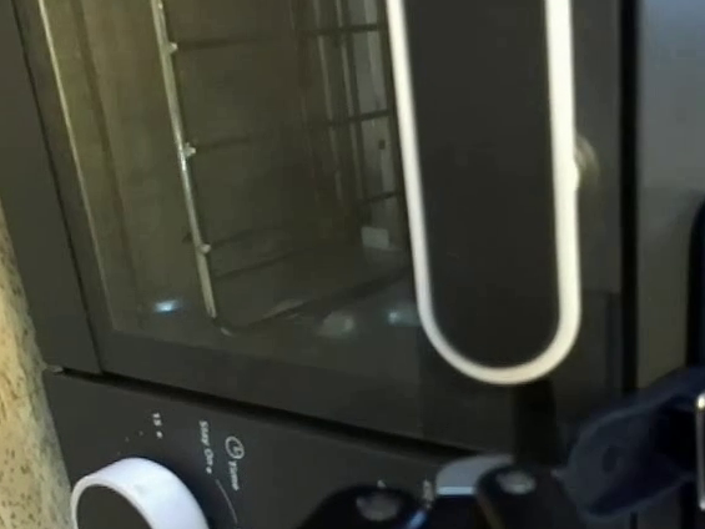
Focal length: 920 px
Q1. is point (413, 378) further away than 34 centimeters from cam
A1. No

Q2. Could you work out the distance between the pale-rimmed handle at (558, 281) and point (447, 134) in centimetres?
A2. 2.5 centimeters

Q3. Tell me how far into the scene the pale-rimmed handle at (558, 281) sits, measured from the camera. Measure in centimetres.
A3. 12.5 centimeters

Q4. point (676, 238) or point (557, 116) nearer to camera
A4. Point (557, 116)

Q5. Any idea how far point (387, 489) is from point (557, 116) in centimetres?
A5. 5.4 centimeters

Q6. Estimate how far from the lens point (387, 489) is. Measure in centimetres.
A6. 11.9 centimeters

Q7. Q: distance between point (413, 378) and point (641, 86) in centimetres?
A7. 8.4 centimeters

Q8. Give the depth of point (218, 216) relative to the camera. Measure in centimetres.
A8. 23.0 centimeters

